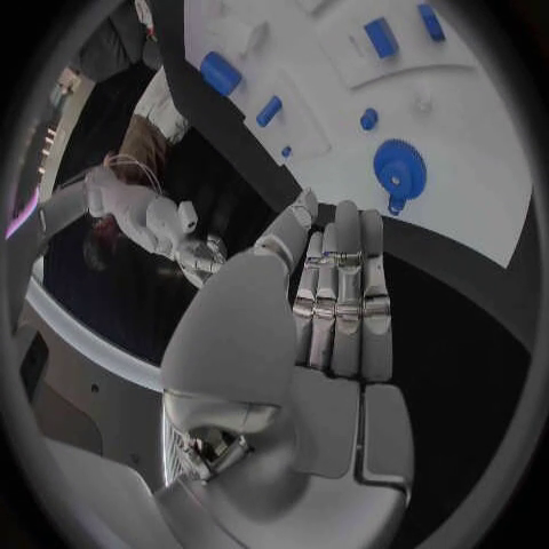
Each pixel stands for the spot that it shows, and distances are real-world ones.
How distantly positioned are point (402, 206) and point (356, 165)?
0.257ft

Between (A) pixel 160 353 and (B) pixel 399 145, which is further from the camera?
(A) pixel 160 353

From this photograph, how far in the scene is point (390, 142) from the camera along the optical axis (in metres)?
0.109

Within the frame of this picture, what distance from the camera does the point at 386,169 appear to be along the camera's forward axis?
12.7cm

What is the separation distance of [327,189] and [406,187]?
18.7cm

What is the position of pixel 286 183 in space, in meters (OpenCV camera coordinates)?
(0.028, -0.219, 0.429)

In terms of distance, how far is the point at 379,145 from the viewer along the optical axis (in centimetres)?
12.6

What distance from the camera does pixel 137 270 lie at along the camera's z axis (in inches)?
38.14

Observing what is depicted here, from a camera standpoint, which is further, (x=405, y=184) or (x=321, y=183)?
(x=321, y=183)

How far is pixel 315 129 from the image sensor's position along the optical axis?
16.9cm

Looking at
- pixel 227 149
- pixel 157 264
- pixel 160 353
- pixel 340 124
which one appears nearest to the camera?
pixel 340 124

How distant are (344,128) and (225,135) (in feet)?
1.384

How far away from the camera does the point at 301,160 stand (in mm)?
273

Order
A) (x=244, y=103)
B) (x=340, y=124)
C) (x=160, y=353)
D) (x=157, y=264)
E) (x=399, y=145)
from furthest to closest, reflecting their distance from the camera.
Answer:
(x=160, y=353)
(x=157, y=264)
(x=244, y=103)
(x=340, y=124)
(x=399, y=145)

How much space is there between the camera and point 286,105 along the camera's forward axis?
0.517ft

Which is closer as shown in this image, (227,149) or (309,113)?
(309,113)

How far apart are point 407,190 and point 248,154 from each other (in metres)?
0.455

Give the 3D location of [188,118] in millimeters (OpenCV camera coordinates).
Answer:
(-349, -493, 425)

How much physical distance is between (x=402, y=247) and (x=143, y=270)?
1.529 m

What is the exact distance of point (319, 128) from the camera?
0.166m

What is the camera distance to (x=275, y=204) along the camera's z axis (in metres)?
0.692

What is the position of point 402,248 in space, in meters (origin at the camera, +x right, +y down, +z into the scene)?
(0.245, -0.042, 0.243)

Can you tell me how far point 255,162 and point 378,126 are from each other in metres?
0.425
